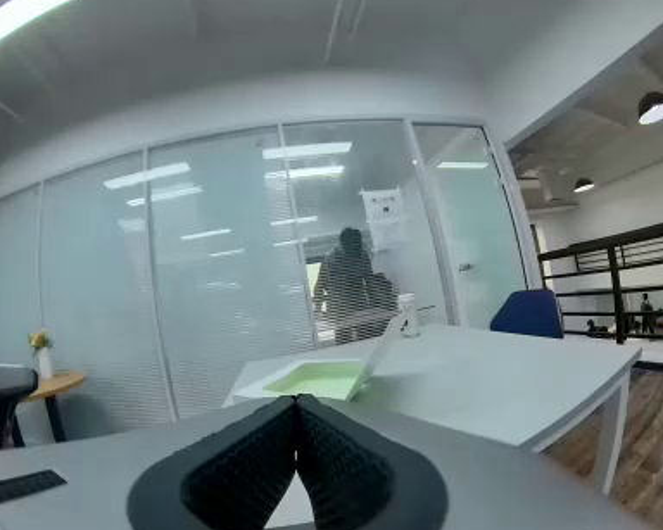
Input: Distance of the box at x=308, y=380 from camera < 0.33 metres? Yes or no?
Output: No
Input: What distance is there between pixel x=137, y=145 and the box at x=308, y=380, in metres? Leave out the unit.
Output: 2.04
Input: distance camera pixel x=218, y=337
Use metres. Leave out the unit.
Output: 1.59
